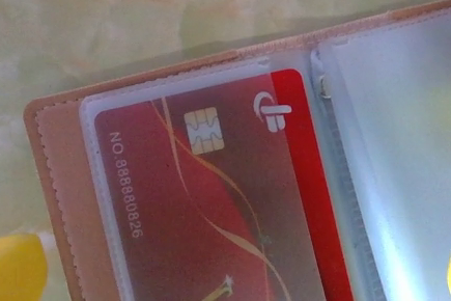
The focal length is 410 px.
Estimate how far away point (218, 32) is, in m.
0.12
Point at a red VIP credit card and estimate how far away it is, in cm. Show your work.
Location: (213, 173)
Edges: (119, 255), (331, 208)
Apparent span = √((331 - 119)² + (255 - 208)²) = 217 px
True span ≈ 5.5 cm
Depth = focal length × true span / apparent span = 410 × 5.5 / 217 = 10.4 cm
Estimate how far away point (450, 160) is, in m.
0.11
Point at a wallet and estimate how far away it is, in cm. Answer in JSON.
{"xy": [273, 196], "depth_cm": 10.4}
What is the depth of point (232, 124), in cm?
10.4
